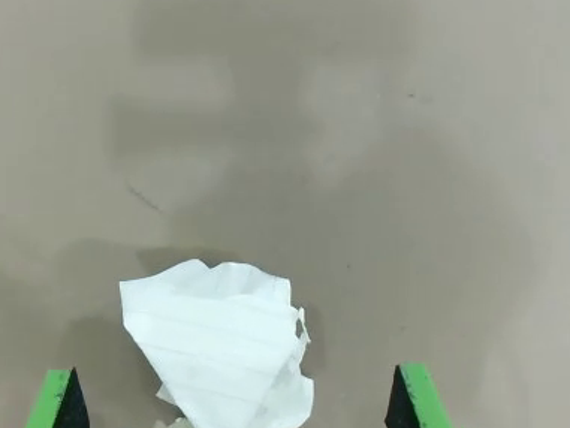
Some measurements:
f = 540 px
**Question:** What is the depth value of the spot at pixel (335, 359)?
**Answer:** approximately 165 millimeters

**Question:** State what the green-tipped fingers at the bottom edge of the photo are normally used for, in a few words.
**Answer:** Gripping and picking up objects

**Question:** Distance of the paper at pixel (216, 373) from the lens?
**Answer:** approximately 122 millimeters

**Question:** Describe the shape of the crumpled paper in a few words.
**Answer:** Irregular, with ragged edges

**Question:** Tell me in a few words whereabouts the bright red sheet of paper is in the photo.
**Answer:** The paper is white, not red; it's at the bottom, left of centre.

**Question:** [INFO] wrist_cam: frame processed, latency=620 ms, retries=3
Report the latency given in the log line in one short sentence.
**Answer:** The logged latency is 620 ms.

